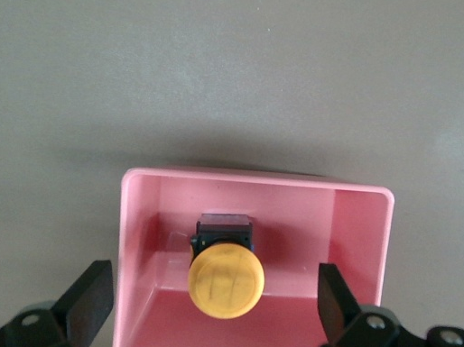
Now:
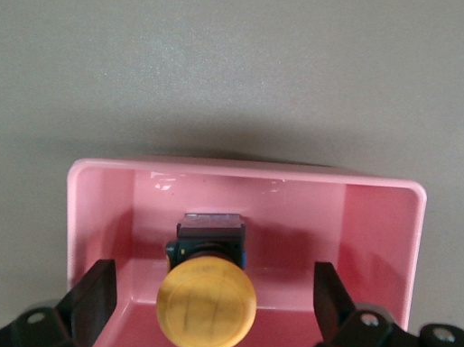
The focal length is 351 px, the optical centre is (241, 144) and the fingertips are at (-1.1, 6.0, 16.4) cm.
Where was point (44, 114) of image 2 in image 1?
[87, 130]
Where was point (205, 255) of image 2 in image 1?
[224, 243]
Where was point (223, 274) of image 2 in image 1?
[240, 256]
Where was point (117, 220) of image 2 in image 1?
[148, 219]
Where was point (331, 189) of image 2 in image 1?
[323, 194]
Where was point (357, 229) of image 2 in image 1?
[344, 226]
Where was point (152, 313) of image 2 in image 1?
[171, 297]
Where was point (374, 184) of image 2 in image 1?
[357, 189]
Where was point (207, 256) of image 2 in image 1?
[226, 243]
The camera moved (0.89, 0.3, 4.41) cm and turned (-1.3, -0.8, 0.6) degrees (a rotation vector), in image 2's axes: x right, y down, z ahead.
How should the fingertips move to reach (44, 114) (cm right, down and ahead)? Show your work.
Same point in image 1: (87, 130)
Lens distortion: small
With the camera's turn undone = (87, 130) rotated by (1.3, 0.8, -0.6) degrees = (92, 124)
Parallax in x = 92 - 44 = 48 px
Pixels from centre = 92 - 241 = -149 px
Depth = (focal length * move right - pixels from centre * move ahead) / parallax = (351 * 0.89 - (-149) * 4.41) / 48 = (312.39 - (-657.09)) / 48 = 969.48 / 48 = 20.2 cm
Right of the camera ≈ -11.5 cm
Down from the camera ≈ -1.7 cm
From the fingertips = (right, down, depth) - fingertips = (-11.5, -1.7, 20.2) - (-1.1, 6.0, 16.4) = (-10.4, -7.7, 3.8) cm
Between the fingers? no
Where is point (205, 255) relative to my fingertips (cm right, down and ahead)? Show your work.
Same point in image 1: (224, 243)
Lens distortion: small
With the camera's turn undone = (224, 243) rotated by (1.3, 0.8, -0.6) degrees = (230, 235)
Parallax in x = 230 - 205 = 25 px
Pixels from centre = 230 - 241 = -11 px
Depth = (focal length * move right - pixels from centre * move ahead) / parallax = (351 * 0.89 - (-11) * 4.41) / 25 = (312.39 - (-48.51)) / 25 = 360.9 / 25 = 14.4 cm
Right of the camera = (x - centre x) * depth / focal length = (205 - 241) * 14.4 / 351 = -1.5 cm
Down from the camera = (y - centre y) * depth / focal length = (255 - 144) * 14.4 / 351 = 4.6 cm
From the fingertips = (right, down, depth) - fingertips = (-1.5, 4.6, 14.4) - (-1.1, 6.0, 16.4) = (-0.4, -1.4, -2.0) cm
Between the fingers? maybe
